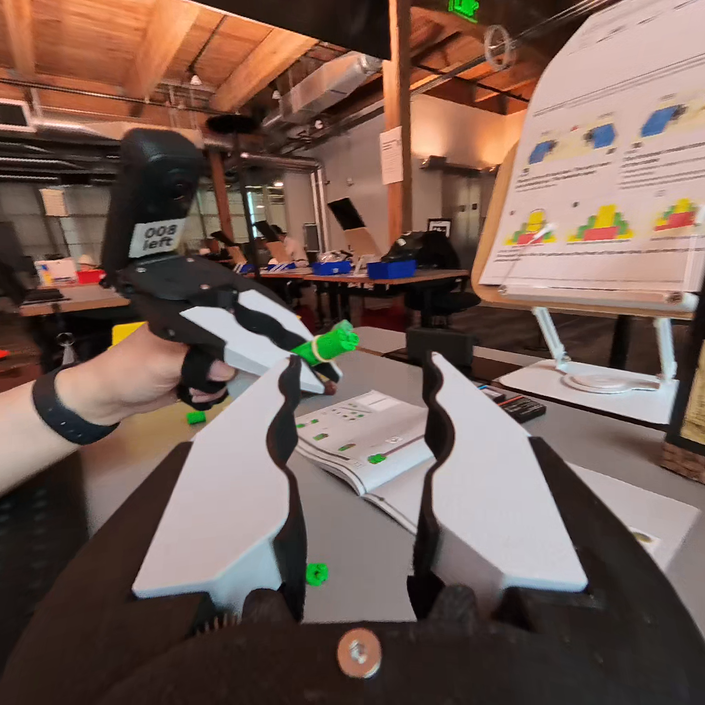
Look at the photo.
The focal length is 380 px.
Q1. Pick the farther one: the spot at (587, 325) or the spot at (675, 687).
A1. The spot at (587, 325).

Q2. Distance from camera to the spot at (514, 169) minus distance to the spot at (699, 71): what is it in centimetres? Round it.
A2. 16 cm.

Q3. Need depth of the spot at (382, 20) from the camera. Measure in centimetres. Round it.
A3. 336 cm.

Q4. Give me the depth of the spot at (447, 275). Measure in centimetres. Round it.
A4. 269 cm.

